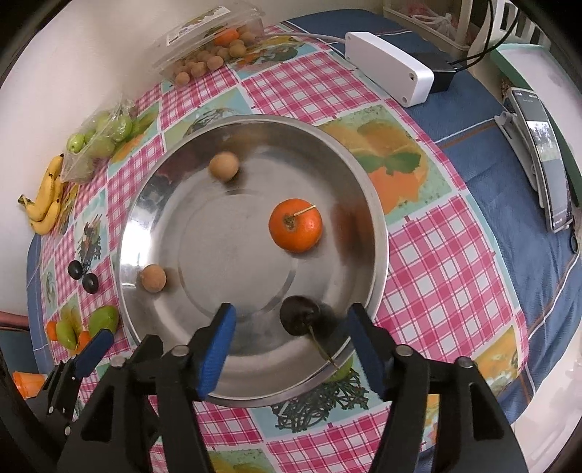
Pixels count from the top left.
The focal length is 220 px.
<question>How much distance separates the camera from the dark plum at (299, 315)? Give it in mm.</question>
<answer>142</answer>
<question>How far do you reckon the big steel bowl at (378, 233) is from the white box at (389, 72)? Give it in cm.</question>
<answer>18</answer>
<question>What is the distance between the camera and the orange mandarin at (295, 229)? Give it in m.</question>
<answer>0.14</answer>
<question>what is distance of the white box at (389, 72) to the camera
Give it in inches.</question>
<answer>6</answer>
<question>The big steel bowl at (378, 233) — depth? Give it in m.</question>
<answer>0.13</answer>
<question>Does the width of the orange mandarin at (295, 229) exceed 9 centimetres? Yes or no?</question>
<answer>No</answer>
